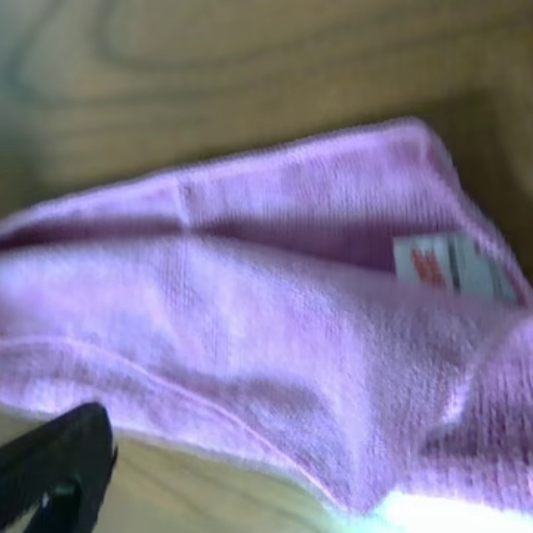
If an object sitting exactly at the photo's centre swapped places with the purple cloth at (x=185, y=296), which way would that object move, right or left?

left

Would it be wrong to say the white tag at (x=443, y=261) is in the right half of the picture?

no

